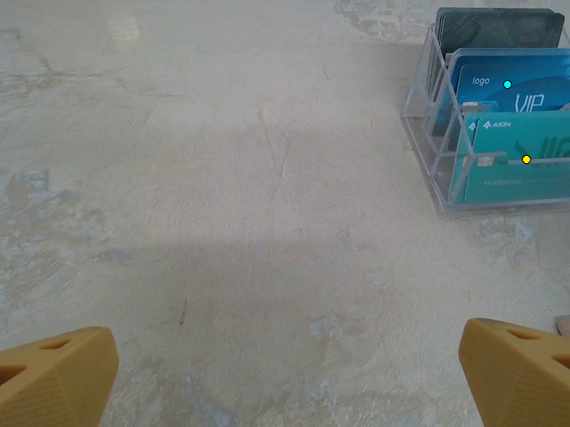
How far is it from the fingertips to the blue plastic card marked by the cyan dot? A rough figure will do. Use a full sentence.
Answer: Distance from the claw tips to the blue plastic card marked by the cyan dot is estimated at 228 mm.
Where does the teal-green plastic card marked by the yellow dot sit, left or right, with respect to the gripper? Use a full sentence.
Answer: To line up with the teal-green plastic card marked by the yellow dot, the gripper must shift right.
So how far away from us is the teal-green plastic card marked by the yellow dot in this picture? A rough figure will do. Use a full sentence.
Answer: The depth at the teal-green plastic card marked by the yellow dot is 223 mm.
